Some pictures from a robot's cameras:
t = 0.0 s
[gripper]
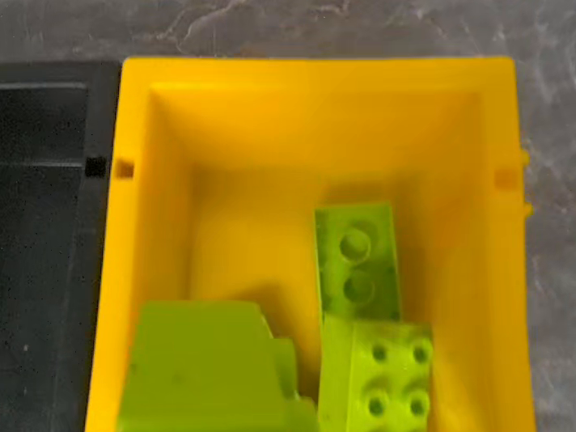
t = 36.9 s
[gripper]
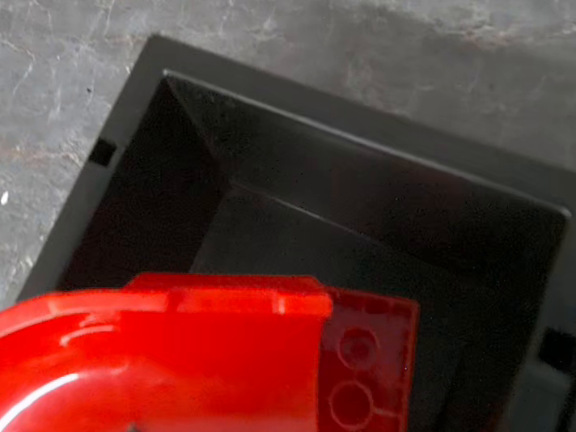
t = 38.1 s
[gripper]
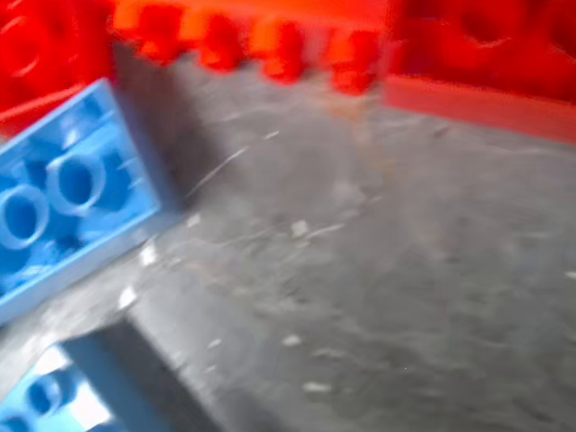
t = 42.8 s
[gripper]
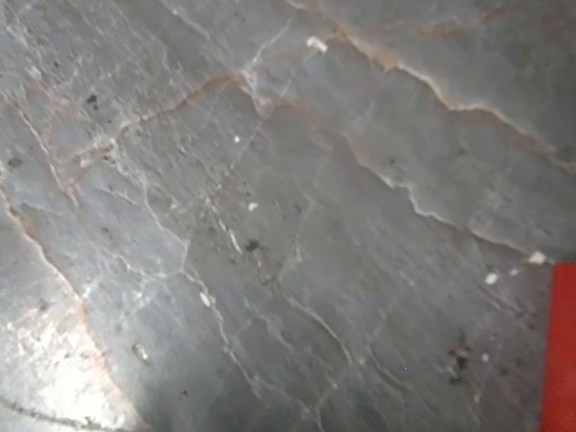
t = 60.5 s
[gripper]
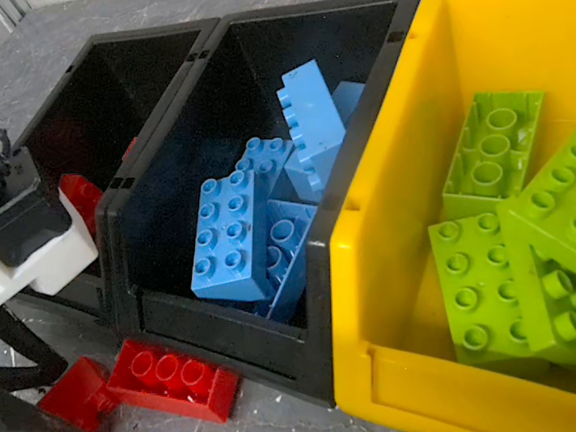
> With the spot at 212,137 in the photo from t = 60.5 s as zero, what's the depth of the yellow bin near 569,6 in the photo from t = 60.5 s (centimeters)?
-6.2
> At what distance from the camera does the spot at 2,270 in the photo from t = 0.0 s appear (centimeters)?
23.2
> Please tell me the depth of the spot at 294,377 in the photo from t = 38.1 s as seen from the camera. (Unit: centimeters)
13.2
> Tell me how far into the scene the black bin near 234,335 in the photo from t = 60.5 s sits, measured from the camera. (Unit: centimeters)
23.6
